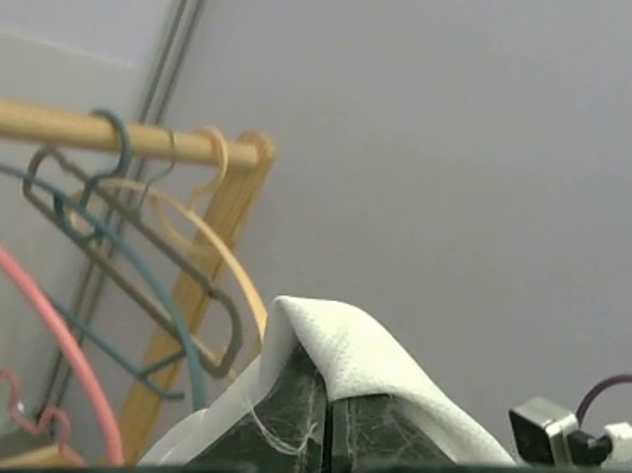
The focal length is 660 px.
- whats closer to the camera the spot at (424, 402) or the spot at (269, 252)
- The spot at (424, 402) is closer to the camera.
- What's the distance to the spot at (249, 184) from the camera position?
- Maybe 718 mm.
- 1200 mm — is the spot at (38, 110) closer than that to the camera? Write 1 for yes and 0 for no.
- 1
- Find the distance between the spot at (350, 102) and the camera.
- About 853 mm.
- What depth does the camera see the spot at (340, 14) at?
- Approximately 851 mm.
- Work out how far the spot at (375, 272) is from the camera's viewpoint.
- Close to 856 mm.
